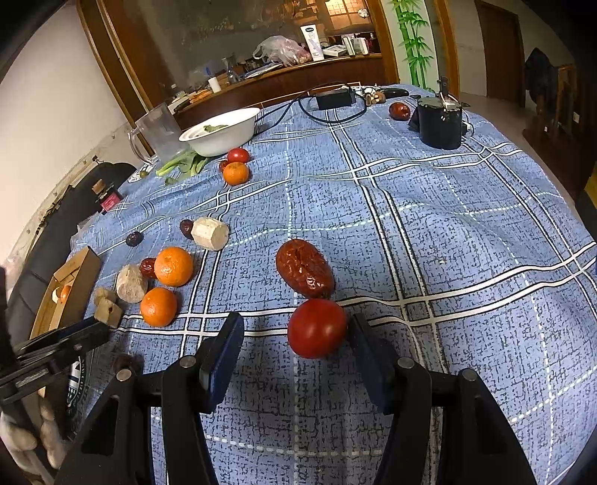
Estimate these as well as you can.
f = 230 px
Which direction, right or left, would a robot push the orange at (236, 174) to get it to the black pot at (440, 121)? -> right
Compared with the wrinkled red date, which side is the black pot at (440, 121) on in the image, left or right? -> right
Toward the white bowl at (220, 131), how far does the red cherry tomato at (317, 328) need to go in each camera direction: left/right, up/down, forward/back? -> left: 125 mm, up: 228 mm, forward: 197 mm
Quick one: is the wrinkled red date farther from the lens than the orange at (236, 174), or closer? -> closer
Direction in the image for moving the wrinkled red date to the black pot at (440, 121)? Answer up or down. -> up
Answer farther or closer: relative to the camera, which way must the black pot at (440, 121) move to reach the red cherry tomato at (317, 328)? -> closer
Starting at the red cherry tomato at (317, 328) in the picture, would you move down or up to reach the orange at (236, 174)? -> up
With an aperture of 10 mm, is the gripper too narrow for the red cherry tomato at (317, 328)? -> yes
